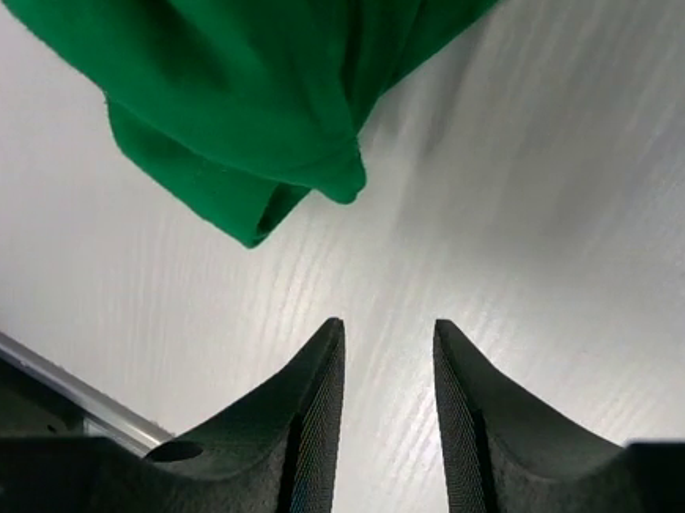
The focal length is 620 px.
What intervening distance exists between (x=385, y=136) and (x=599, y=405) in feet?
0.314

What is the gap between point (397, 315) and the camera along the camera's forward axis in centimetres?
18.7

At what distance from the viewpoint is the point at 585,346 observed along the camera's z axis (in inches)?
6.34

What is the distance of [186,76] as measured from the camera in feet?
0.338

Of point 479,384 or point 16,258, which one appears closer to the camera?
point 479,384

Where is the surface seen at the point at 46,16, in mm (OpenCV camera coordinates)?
(-45, -36, 98)

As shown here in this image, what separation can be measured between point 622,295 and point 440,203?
5.2 cm

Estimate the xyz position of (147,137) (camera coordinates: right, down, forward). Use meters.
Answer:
(-0.049, -0.030, 0.161)

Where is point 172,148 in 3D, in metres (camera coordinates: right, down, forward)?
(-0.042, -0.027, 0.160)

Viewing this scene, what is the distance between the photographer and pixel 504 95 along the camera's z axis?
13.8cm

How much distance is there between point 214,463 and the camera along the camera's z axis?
0.236 feet

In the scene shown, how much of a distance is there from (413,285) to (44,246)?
157 mm

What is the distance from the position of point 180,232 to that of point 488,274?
0.348ft

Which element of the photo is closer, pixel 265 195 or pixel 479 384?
pixel 479 384

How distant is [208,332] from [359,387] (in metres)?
0.062

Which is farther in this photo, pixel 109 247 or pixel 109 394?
pixel 109 394

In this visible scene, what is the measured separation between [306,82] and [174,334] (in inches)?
6.27

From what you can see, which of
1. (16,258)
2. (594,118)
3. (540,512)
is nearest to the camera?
(540,512)

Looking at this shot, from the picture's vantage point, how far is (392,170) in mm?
162

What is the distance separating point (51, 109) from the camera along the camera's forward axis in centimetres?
21.1

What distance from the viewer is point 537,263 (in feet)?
0.510

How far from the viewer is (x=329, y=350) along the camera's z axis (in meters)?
0.126

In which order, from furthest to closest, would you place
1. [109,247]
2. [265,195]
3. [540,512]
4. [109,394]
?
[109,394] > [109,247] > [265,195] > [540,512]
